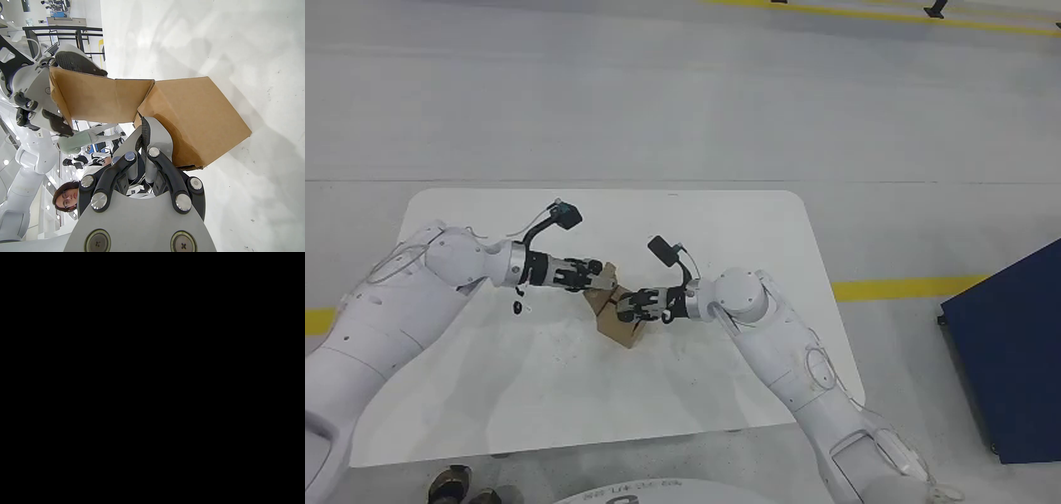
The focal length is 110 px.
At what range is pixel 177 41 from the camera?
6.24 inches

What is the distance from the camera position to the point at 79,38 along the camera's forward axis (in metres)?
1.02

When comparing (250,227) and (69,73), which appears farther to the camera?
(250,227)

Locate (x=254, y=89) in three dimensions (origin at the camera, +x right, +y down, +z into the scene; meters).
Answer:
(0.107, -0.034, 0.096)

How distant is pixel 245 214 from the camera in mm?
128

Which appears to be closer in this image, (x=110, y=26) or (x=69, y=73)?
(x=69, y=73)

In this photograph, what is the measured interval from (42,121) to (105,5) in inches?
16.02

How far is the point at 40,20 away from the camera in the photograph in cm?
356.2

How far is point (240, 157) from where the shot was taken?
0.12 meters

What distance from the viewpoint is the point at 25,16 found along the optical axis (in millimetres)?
3390

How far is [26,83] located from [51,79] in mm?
64

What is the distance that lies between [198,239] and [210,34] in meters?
0.17

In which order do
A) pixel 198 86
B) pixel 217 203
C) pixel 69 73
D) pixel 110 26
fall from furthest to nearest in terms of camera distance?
1. pixel 110 26
2. pixel 217 203
3. pixel 198 86
4. pixel 69 73

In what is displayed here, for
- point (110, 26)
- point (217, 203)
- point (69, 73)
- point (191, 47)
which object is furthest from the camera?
point (110, 26)

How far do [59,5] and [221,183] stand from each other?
5.70 m

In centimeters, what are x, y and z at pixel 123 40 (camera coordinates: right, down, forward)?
(-4.9, -22.6, 29.7)

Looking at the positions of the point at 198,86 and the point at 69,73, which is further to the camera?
the point at 198,86

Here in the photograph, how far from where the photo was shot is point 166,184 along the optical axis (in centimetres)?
7.3

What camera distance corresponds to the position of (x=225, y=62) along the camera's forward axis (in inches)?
4.42

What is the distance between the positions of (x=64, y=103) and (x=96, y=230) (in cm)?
11.7

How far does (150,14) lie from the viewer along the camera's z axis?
7.29 inches

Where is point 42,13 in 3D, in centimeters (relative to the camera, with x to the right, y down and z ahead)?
(-325.2, -378.6, 344.9)

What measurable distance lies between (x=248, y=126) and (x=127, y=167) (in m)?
0.13
